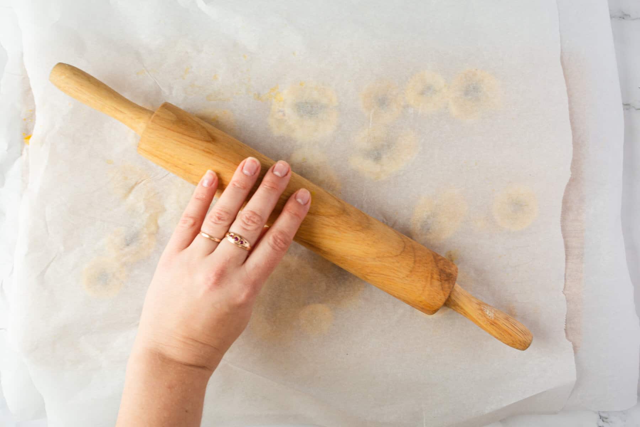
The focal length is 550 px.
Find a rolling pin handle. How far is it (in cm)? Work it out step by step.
Location: (100, 96)
Opposite edges: (51, 70), (147, 122)
Apparent span = √((147 - 51)² + (122 - 70)²) = 109 px
True span ≈ 8.6 cm
Depth = focal length · true span / apparent span = 550 · 8.6 / 109 = 43.4 cm
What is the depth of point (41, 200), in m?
0.466
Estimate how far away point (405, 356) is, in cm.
47.1
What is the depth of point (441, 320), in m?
0.473
